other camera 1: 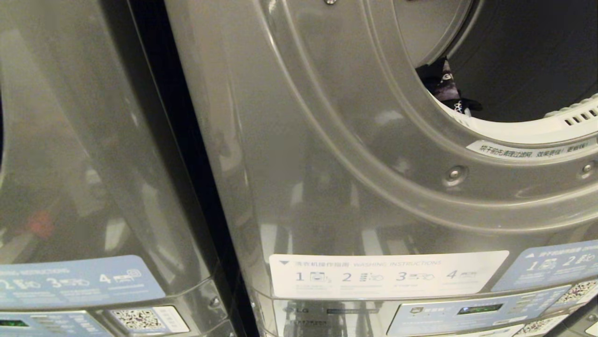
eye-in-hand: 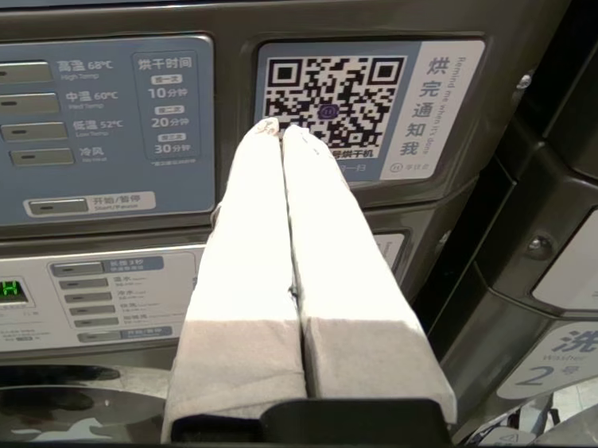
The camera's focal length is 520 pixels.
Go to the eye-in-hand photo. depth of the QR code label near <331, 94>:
9.2 inches.
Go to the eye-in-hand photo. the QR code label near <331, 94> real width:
3.8 inches.
